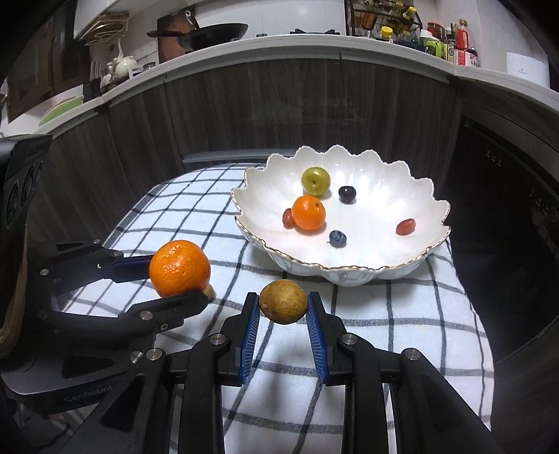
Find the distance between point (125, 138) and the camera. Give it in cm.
~69 centimetres

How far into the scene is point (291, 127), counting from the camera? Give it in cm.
~62 centimetres

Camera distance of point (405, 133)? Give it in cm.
~55 centimetres

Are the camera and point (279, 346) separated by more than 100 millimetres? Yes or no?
yes

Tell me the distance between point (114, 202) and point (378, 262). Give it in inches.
~43 inches

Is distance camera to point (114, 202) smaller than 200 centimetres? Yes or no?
yes

